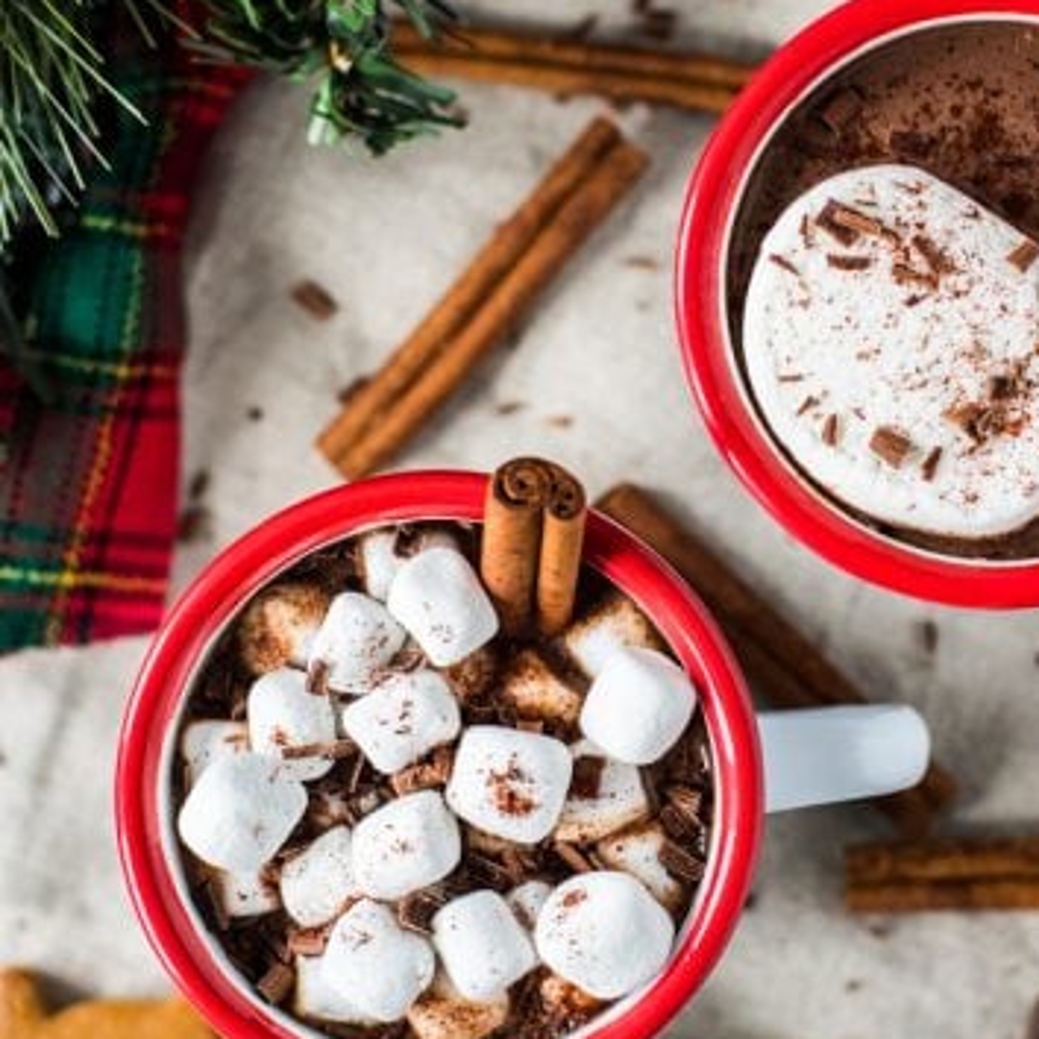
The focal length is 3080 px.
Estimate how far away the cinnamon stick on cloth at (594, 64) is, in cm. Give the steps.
Edge pixels: (392, 44), (744, 85)
Real size ≈ 5.7 cm
Apparent size = √((744 - 392)² + (85 - 44)²) = 354 px
Depth = focal length · real size / apparent size = 3080 · 5.7 / 354 = 49.6 cm
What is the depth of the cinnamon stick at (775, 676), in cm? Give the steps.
Edge pixels: (604, 492), (935, 818)
Real size ≈ 7.5 cm
Apparent size = √((935 - 604)² + (818 - 492)²) = 465 px
Depth = focal length · real size / apparent size = 3080 · 7.5 / 465 = 49.7 cm
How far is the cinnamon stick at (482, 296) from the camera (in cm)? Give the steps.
Edge pixels: (627, 137), (334, 470)
Real size ≈ 7.2 cm
Apparent size = √((627 - 334)² + (470 - 137)²) = 444 px
Depth = focal length · real size / apparent size = 3080 · 7.2 / 444 = 49.9 cm
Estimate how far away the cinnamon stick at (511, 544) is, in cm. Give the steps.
Edge pixels: (526, 457), (505, 627)
Real size ≈ 2.3 cm
Apparent size = √((526 - 505)² + (627 - 457)²) = 171 px
Depth = focal length · real size / apparent size = 3080 · 2.3 / 171 = 41.4 cm
